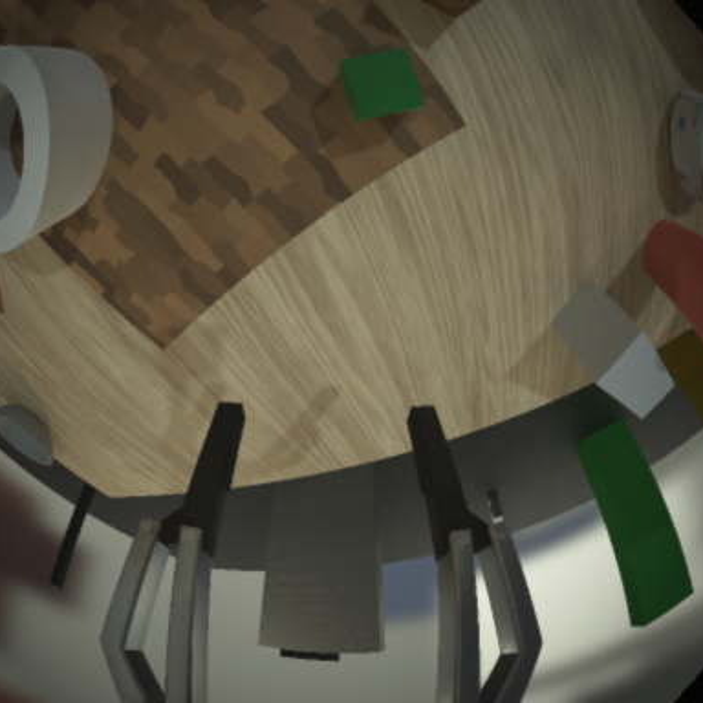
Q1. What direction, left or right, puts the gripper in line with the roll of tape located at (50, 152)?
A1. Left.

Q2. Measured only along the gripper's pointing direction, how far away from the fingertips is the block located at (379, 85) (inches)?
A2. Roughly 1.7 in.

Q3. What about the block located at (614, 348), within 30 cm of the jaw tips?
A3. Yes.

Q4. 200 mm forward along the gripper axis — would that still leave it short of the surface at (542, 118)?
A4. No.

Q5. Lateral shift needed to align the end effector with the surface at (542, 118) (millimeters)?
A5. Right 110 mm.

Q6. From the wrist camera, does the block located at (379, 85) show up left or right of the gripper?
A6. Right.

